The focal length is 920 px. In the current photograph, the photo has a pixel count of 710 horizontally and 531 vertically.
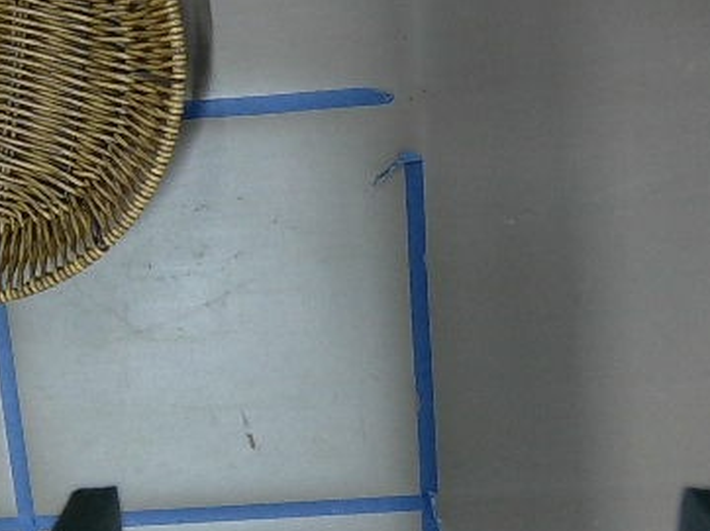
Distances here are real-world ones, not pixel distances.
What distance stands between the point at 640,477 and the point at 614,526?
34 millimetres

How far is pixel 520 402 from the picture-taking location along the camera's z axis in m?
0.538

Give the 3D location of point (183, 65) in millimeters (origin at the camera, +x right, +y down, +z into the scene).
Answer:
(-84, -97, 439)

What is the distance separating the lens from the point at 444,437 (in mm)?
542

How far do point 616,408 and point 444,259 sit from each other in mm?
135

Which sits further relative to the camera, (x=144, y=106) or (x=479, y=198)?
(x=479, y=198)

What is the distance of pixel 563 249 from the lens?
515 mm

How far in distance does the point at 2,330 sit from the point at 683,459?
401mm

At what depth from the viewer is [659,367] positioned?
1.752ft

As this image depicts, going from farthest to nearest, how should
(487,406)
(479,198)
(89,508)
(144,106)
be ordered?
(487,406), (479,198), (144,106), (89,508)

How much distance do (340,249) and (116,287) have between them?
12.8 centimetres

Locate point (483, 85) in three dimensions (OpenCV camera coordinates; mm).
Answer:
(69, -97, 489)

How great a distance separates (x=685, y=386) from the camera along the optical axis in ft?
1.762

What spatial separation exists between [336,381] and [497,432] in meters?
0.098

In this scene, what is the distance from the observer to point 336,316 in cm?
52.2

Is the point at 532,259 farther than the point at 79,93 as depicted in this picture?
Yes

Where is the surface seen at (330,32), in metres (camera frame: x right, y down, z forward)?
(-0.013, -0.124, 0.480)

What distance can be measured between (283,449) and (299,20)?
9.70 inches

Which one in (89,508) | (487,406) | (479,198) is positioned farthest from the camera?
(487,406)

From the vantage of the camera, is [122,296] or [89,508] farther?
[122,296]

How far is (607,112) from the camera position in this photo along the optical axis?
495 mm

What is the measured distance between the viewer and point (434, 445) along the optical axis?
1.785 ft

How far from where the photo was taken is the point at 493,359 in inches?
20.89
